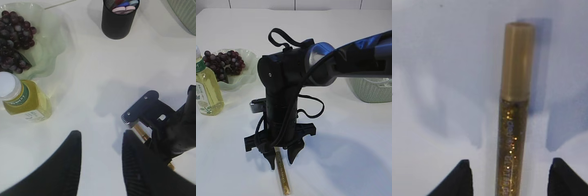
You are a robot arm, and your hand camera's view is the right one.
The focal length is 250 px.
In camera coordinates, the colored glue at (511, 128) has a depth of 5 inches.
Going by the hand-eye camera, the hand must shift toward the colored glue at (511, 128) up.
